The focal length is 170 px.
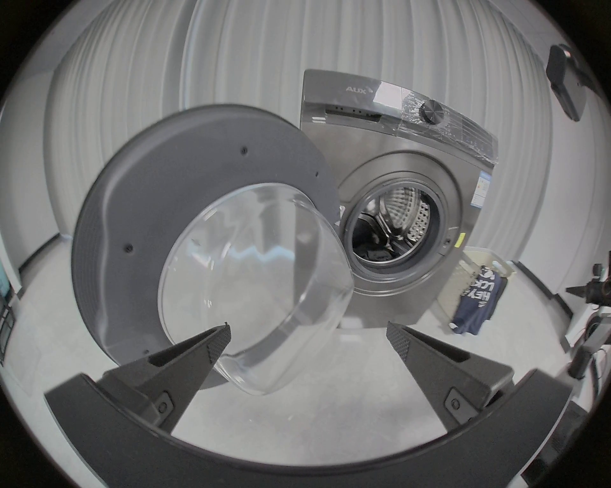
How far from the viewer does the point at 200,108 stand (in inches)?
4.07

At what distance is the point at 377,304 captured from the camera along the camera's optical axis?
0.56 metres

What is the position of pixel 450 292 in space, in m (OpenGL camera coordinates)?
(0.787, -0.268, -0.694)

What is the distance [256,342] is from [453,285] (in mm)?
963

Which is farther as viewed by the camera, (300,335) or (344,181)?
(344,181)

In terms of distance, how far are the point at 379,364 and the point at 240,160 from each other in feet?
2.46

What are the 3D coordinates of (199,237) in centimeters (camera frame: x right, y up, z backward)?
(-9.6, 0.5, -13.5)

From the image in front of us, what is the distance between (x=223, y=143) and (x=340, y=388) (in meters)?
0.69

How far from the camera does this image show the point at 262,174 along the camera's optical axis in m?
0.17

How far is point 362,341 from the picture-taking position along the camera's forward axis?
1.999 ft

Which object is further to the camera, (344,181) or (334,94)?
(344,181)

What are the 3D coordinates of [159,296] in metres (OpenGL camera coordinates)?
(-0.134, -0.050, -0.118)

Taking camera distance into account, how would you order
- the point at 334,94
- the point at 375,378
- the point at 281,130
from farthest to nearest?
the point at 375,378 > the point at 334,94 > the point at 281,130

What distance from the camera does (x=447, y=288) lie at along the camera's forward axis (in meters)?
0.72

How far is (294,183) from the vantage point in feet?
0.69

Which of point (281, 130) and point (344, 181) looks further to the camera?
point (344, 181)

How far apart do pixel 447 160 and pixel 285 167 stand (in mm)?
419

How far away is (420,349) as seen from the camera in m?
0.06

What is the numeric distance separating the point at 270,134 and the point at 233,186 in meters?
0.07

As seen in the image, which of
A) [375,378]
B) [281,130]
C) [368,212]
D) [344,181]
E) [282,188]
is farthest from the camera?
[368,212]

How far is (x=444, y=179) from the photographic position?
34.3 cm

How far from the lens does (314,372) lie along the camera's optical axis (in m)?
0.49

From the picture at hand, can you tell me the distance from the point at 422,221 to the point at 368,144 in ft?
1.16
